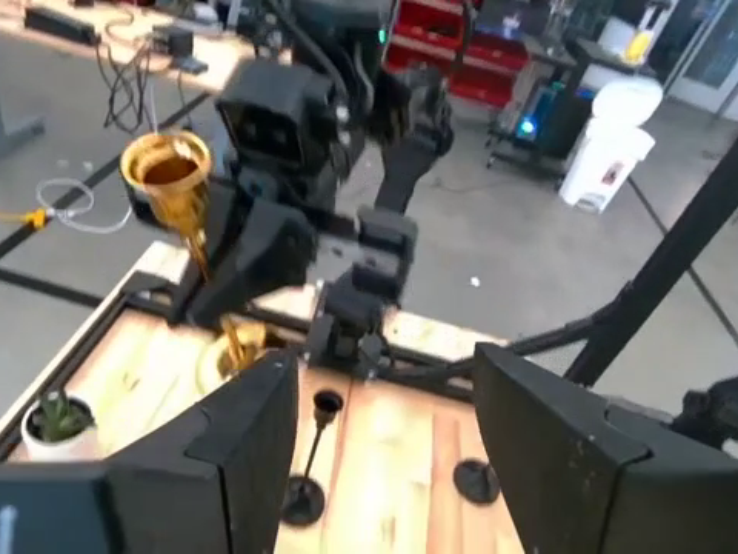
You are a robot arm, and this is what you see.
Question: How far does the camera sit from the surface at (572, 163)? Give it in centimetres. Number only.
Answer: 413.8

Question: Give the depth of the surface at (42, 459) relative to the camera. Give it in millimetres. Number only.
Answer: 532

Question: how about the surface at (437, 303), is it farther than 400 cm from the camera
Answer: No.

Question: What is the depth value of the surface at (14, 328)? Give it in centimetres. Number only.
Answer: 169.7

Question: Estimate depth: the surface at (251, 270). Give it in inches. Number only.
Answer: 10.1

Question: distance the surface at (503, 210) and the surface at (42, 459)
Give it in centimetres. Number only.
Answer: 334.6

